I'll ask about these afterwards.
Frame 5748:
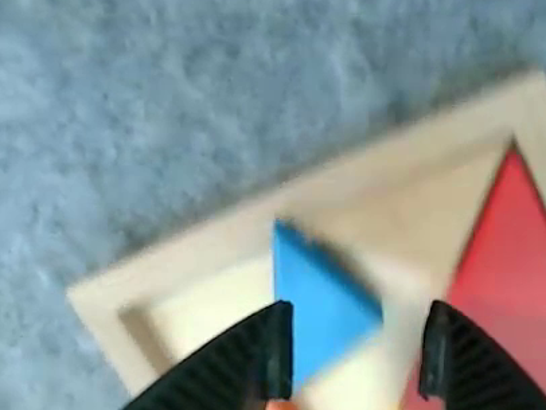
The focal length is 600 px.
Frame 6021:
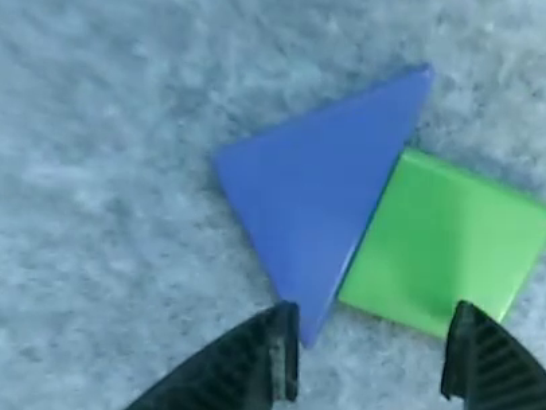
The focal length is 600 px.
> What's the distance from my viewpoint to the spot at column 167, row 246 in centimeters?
13.9
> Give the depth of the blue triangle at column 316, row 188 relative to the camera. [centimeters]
12.0
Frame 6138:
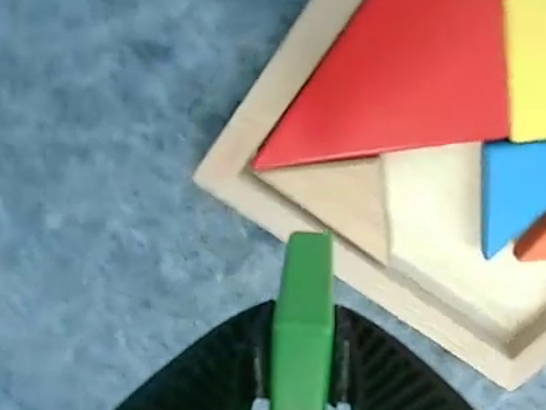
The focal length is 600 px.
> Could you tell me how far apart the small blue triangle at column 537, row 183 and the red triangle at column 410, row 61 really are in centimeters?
4.7
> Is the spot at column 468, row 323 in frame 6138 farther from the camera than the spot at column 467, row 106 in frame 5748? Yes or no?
yes
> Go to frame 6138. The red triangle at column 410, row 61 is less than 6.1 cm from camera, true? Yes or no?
no
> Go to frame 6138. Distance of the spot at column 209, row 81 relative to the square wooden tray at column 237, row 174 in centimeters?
2.6
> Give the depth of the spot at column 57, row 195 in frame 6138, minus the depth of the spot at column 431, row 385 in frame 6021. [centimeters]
4.6
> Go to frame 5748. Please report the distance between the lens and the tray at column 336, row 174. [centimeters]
13.0
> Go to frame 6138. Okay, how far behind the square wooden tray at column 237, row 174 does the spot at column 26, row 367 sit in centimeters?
5.2
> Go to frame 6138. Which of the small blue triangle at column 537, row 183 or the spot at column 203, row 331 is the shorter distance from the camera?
small blue triangle at column 537, row 183
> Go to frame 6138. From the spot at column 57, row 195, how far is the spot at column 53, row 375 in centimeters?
7.1
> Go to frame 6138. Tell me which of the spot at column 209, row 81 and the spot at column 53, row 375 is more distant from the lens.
spot at column 53, row 375
